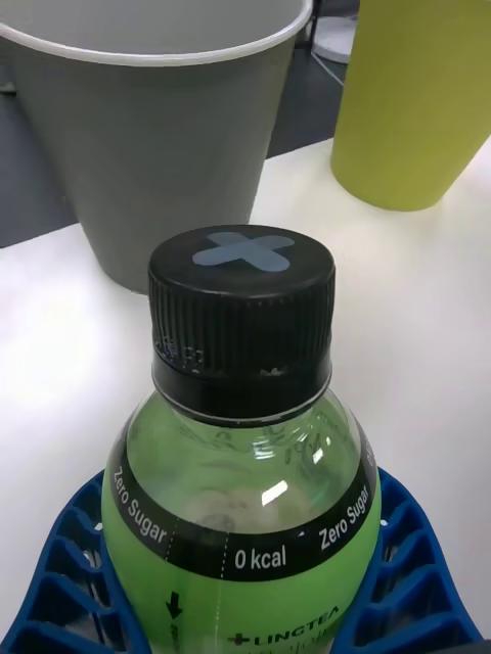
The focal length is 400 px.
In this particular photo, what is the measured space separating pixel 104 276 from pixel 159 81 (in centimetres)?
23.1

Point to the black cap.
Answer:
(243, 295)

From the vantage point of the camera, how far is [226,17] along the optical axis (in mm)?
324

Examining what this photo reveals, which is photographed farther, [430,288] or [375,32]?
[430,288]

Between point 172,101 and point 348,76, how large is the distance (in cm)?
31.1

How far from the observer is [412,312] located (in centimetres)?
41.4

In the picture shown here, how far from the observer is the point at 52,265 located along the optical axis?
1.321 feet

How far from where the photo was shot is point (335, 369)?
0.370 m

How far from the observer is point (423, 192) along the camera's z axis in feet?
1.563

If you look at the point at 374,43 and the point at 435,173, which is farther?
the point at 435,173

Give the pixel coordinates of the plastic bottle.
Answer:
(241, 451)

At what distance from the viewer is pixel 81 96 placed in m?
0.208

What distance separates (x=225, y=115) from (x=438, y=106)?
0.844 ft

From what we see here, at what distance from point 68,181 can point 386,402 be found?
0.312 meters

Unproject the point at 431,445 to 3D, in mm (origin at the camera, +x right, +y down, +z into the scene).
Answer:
(159, 98, 339)

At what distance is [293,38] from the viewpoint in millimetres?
231

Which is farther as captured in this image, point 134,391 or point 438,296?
point 438,296

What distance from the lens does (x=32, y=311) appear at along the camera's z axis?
372 millimetres

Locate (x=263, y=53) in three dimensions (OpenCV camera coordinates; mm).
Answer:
(10, -149, 215)
